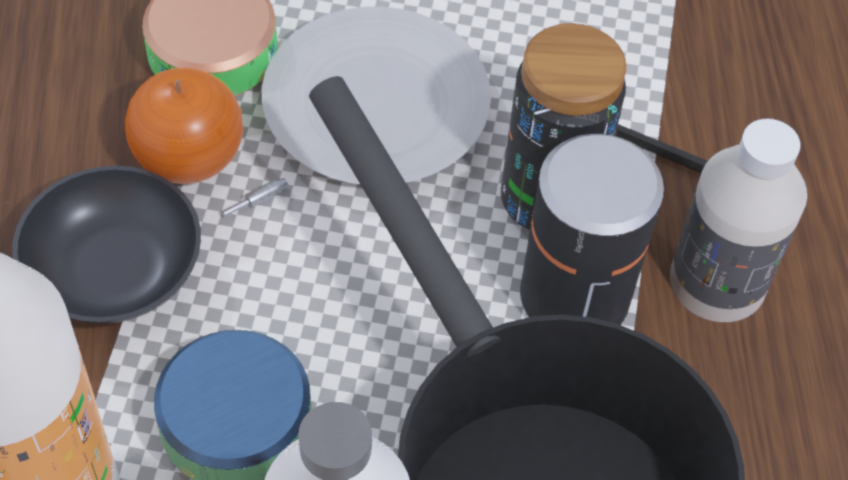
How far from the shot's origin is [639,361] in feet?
2.565

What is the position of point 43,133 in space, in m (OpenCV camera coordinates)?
(-0.241, -0.067, 0.942)

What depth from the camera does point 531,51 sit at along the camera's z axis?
0.819 meters

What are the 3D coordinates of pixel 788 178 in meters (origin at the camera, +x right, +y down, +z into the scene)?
(0.195, -0.033, 0.796)

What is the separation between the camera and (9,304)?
2.020ft

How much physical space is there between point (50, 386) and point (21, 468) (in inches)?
2.26

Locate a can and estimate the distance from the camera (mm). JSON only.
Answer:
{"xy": [590, 228], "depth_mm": 772}

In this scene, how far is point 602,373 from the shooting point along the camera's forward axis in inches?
31.76

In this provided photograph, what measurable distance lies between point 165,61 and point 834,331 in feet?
1.452

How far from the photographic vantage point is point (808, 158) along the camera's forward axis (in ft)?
3.130

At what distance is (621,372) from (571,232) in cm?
8.2

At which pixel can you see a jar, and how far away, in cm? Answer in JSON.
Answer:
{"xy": [559, 104], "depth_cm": 80.7}

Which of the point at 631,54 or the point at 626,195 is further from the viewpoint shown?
the point at 631,54

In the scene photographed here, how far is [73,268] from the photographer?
0.882 metres

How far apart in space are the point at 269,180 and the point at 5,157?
0.166 m

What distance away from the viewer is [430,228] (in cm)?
78.7

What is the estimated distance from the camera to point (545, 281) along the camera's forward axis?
83.1cm

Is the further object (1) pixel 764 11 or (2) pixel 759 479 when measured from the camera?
(1) pixel 764 11

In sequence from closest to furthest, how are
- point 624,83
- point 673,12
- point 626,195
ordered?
point 626,195 < point 624,83 < point 673,12
